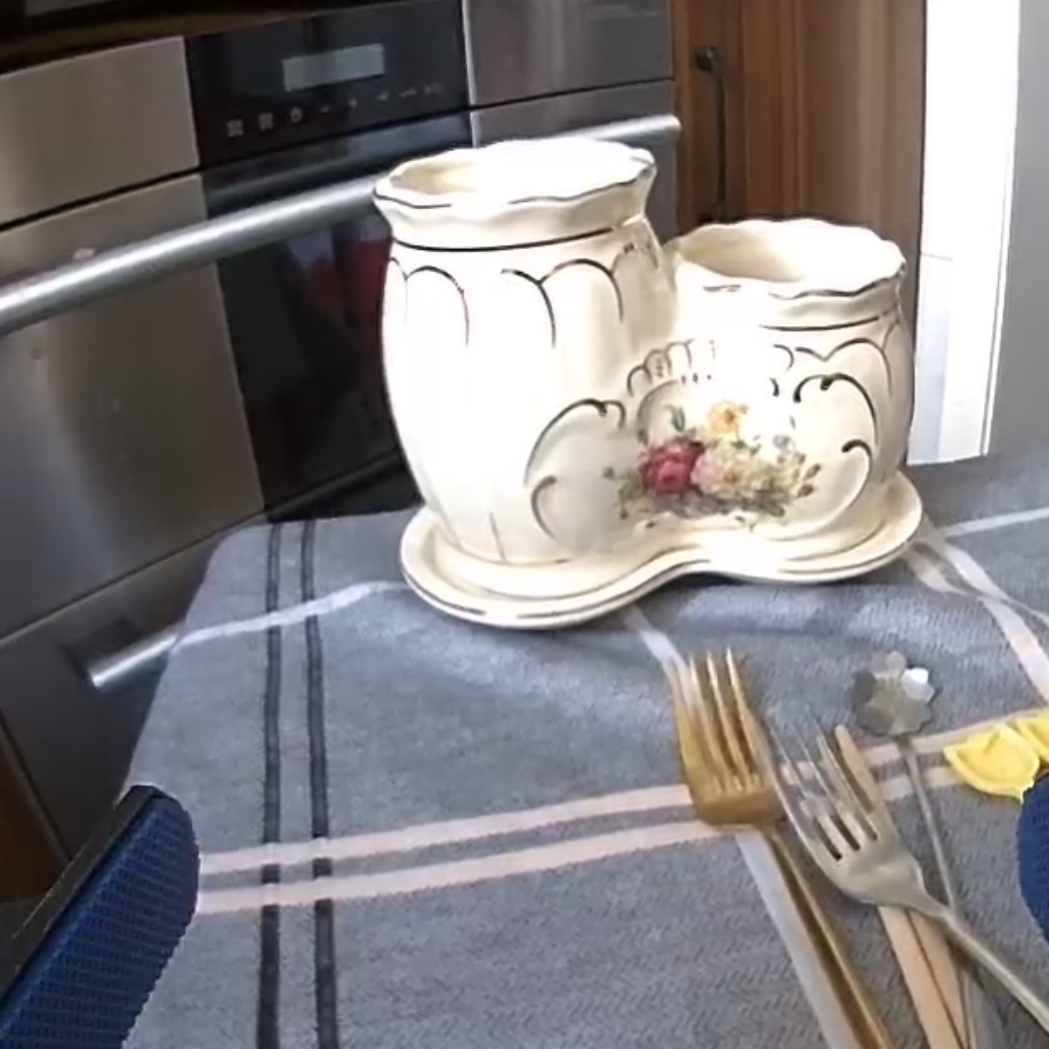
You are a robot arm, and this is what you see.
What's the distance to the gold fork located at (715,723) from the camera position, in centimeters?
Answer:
29.8cm
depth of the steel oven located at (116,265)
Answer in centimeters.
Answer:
43.9cm
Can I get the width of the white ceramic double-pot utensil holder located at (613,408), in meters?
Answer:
0.164m
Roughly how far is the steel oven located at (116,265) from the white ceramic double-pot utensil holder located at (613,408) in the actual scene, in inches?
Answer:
11.4in
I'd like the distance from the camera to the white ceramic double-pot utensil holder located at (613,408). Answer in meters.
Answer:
0.294m
